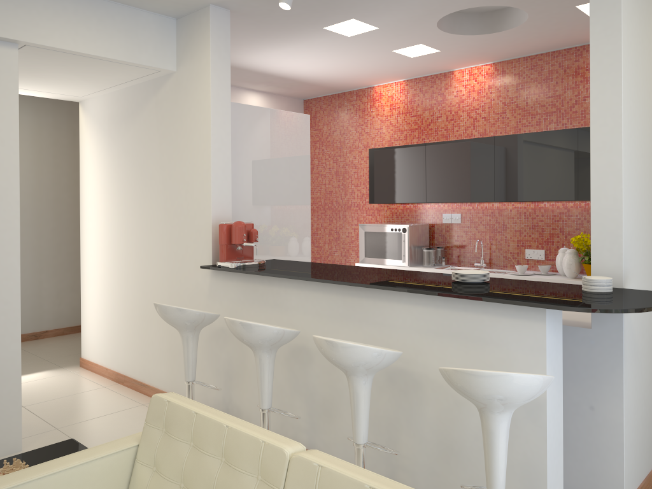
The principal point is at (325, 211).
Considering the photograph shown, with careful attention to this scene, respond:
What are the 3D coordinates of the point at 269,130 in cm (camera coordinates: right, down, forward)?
(-50, -71, 494)

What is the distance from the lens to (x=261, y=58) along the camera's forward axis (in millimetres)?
5834

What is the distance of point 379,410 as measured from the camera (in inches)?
126

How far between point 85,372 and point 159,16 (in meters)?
3.57

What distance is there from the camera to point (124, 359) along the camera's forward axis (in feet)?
17.2

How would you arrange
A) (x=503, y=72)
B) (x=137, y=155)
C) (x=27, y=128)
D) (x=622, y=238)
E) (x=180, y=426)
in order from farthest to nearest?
(x=27, y=128) → (x=503, y=72) → (x=137, y=155) → (x=622, y=238) → (x=180, y=426)

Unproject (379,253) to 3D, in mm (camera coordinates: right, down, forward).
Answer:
(615, 492, 6523)

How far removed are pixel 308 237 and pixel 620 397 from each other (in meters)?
3.00

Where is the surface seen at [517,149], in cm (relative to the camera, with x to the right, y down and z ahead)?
(187, -60, 550)

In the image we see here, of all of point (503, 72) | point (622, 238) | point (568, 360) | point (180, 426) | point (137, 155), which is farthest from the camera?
point (503, 72)

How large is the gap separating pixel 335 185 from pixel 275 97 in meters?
1.44

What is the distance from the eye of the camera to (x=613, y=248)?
293 centimetres

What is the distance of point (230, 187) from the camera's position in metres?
4.42

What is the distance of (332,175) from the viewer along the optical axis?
7.65 meters

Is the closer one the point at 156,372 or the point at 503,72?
the point at 156,372

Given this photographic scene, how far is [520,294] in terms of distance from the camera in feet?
8.91

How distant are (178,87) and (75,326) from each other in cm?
441

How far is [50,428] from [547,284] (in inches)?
145

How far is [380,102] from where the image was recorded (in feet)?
23.2

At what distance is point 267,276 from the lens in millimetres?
3690

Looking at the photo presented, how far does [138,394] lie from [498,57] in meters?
4.81

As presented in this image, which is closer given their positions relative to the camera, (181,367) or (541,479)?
(541,479)

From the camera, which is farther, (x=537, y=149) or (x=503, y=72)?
(x=503, y=72)
